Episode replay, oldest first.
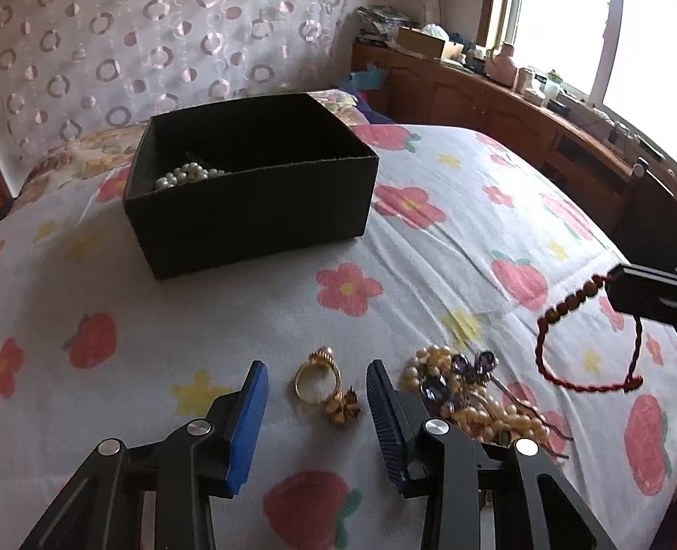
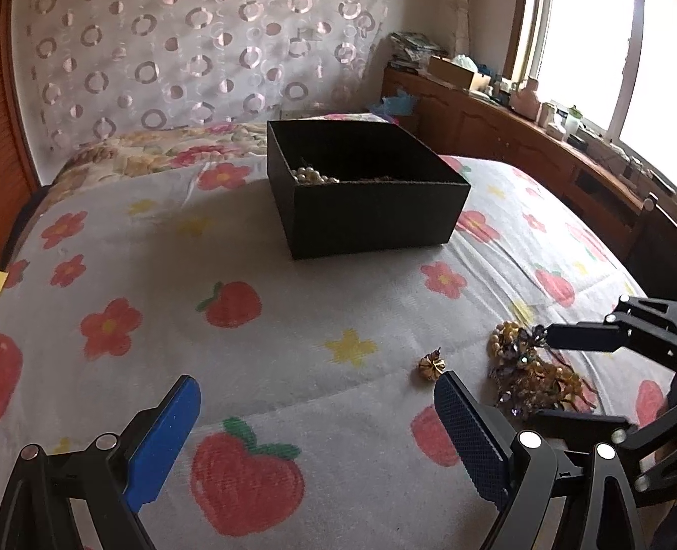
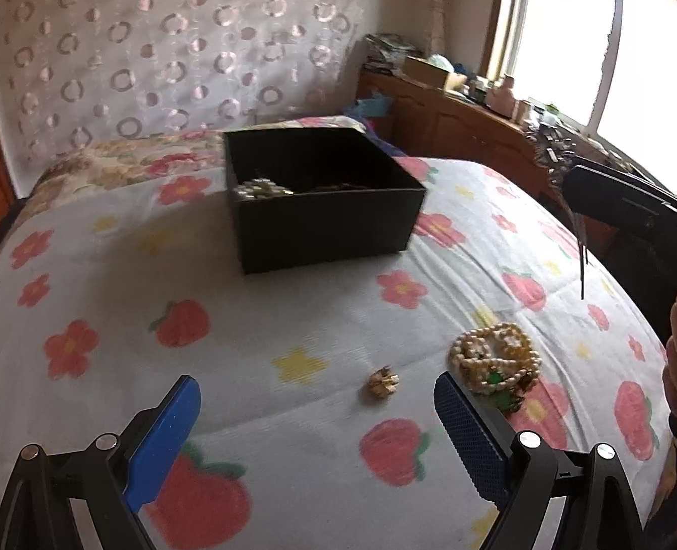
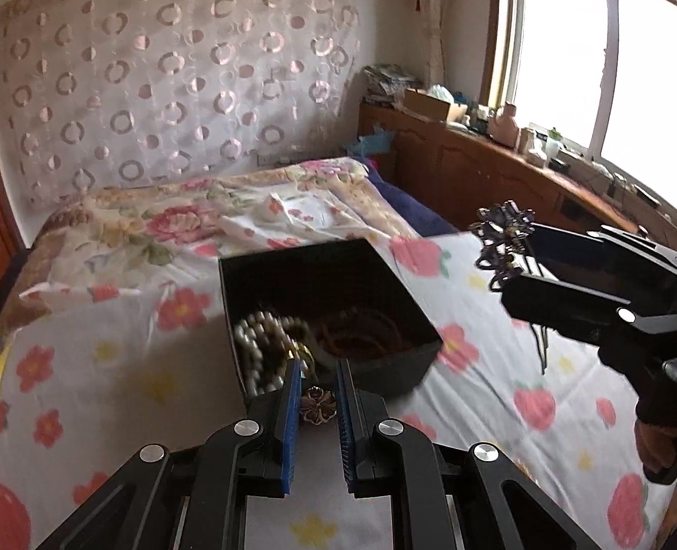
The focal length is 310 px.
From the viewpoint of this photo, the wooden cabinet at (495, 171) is 1.27 metres away.
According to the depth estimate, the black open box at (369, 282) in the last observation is 0.26 metres from the camera.
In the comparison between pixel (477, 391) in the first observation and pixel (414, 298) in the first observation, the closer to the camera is pixel (477, 391) in the first observation.
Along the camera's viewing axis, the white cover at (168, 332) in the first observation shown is 0.13 metres out.
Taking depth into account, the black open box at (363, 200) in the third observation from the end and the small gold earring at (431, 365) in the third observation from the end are 0.10 metres apart.
